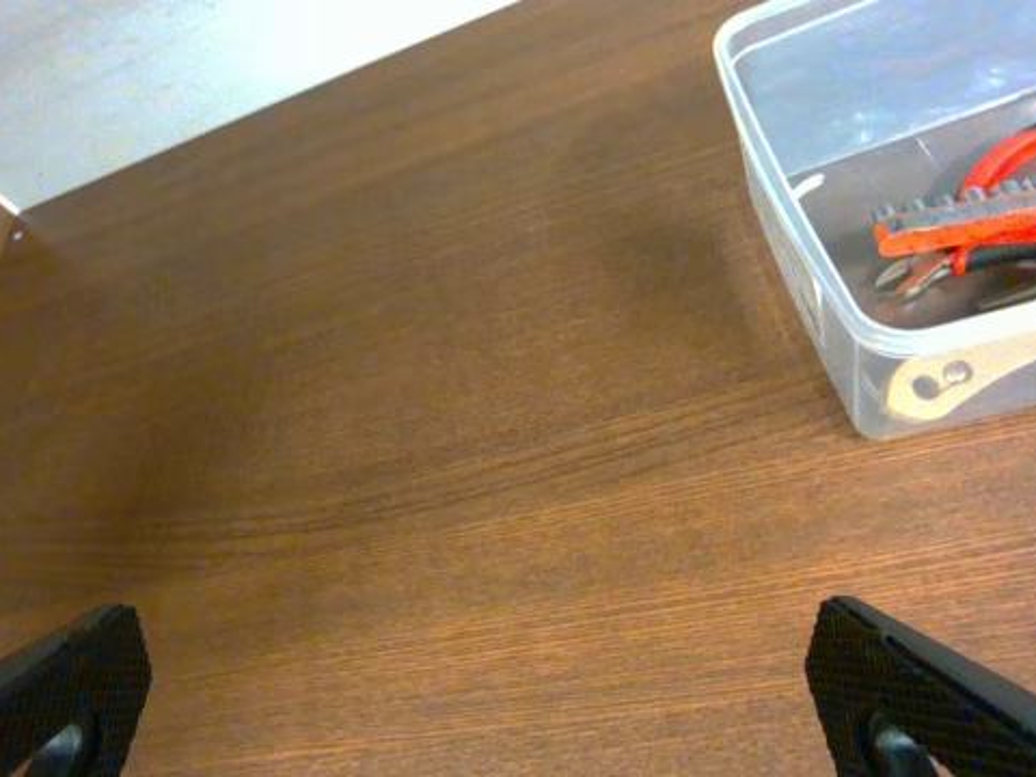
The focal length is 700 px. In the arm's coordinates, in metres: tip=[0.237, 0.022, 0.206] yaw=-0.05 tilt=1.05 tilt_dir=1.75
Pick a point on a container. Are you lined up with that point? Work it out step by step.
Container: pixel (881, 87)
Going straight down, the gripper lands at: (684, 755)
Gap right in the image ≈ 0.139 m
Gap up in the image ≈ 0.285 m
Image right, in the arm's axes = (cos(yaw), sin(yaw)) = (cos(-0.05), sin(-0.05)) = (0.999, -0.050)
Image up, in the arm's axes = (-sin(yaw), cos(yaw)) = (0.050, 0.999)
Move = gap right × image right + gap up × image up = 0.139 × (0.999, -0.050) + 0.285 × (0.050, 0.999) = (0.153, 0.278) m
New position = tip + move = (0.237, 0.022) + (0.153, 0.278) = (0.390, 0.300) m
Length of the move = √(0.153² + 0.278²) = 0.317 m
Lined up (within 0.02 m)? 0.317 ≥ 0.02, so no
